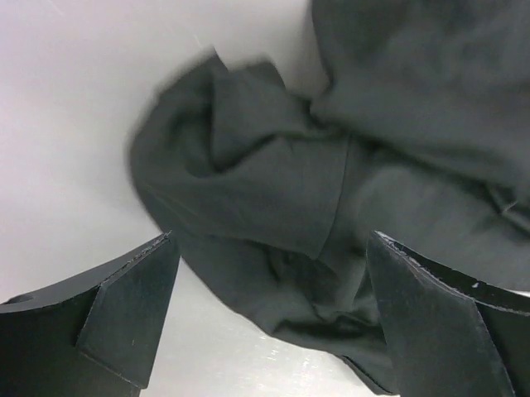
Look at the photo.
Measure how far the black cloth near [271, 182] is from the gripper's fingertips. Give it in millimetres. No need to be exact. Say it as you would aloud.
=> Twenty-eight millimetres.
